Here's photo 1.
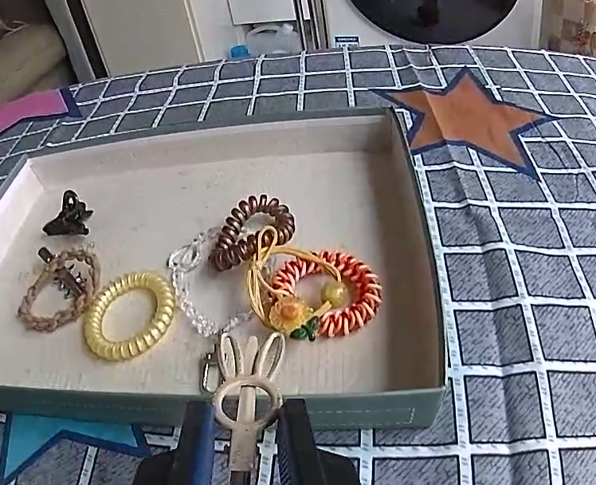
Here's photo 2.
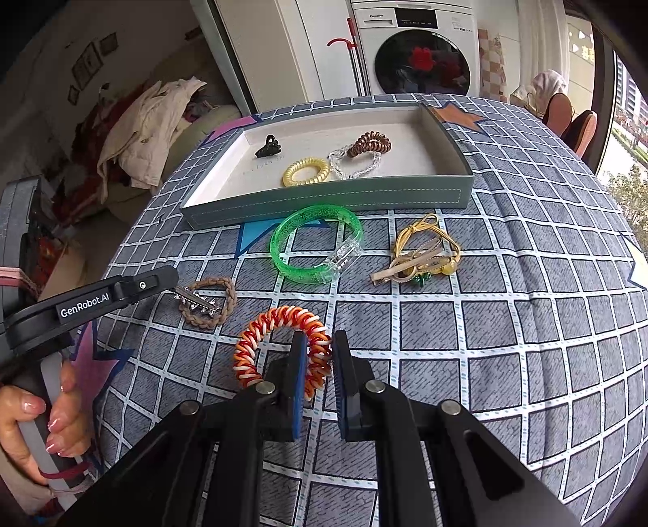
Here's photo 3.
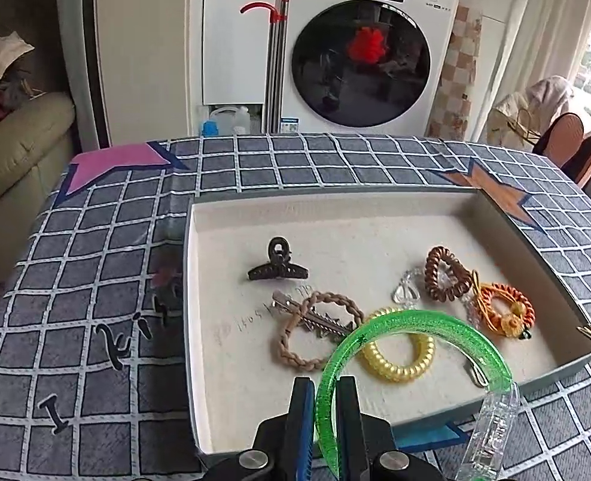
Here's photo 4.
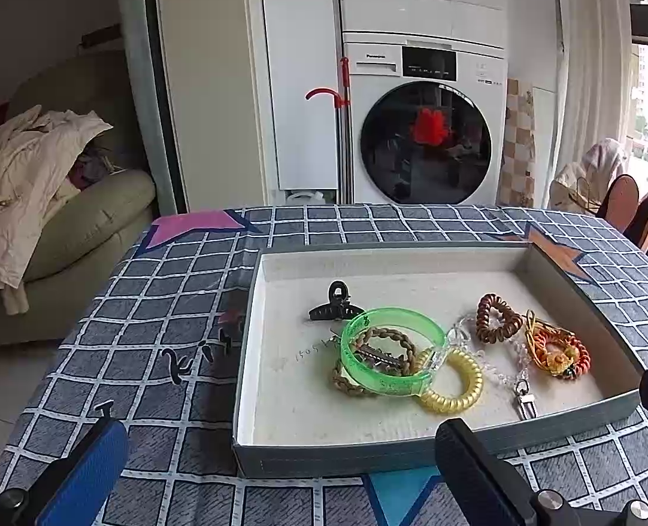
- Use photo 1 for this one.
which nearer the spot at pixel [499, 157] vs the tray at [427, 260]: The tray at [427, 260]
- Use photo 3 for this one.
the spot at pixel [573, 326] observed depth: 232 millimetres
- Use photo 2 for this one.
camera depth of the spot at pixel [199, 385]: 155 millimetres
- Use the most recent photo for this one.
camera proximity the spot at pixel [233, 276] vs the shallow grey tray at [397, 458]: The shallow grey tray at [397, 458]
